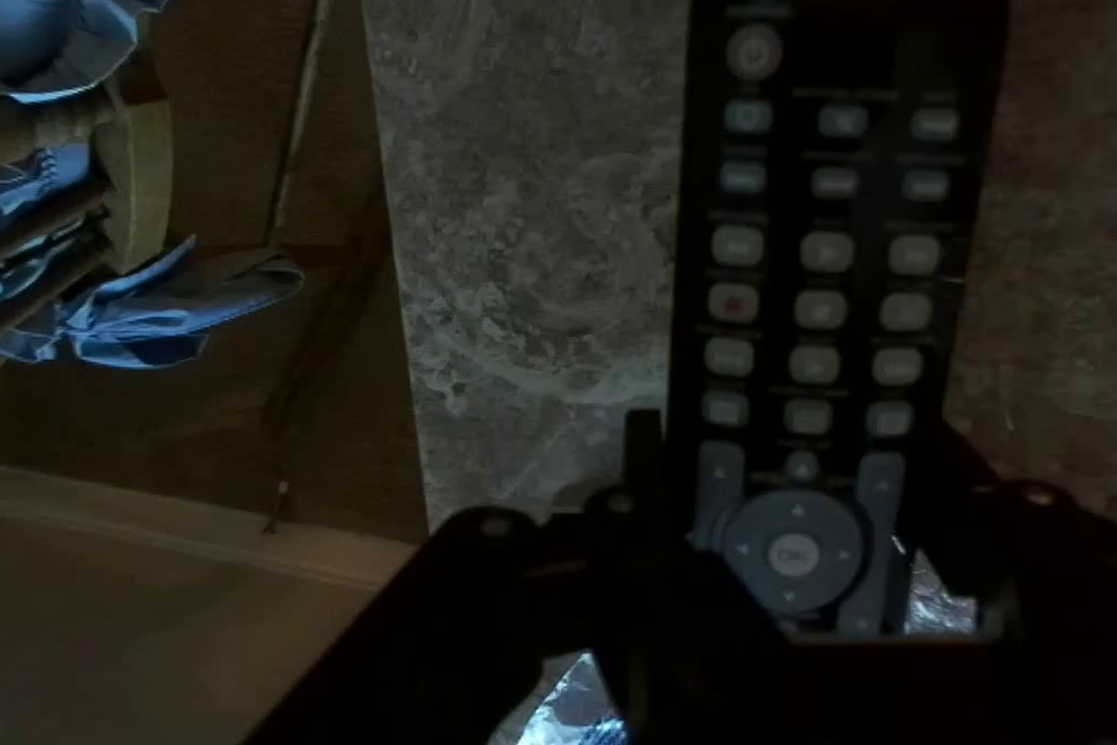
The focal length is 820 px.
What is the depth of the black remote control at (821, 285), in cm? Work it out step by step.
Actual size ~ 4.7 cm
Opposite edges: (676, 274), (960, 297)
Size in the image = sqrt((960 - 676)**2 + (297 - 274)**2) = 285 px
Depth = focal length * actual size / size in the image = 820 * 4.7 / 285 = 13.5 cm
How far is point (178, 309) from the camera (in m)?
0.617
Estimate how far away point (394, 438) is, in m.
1.032
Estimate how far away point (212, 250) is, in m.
0.681
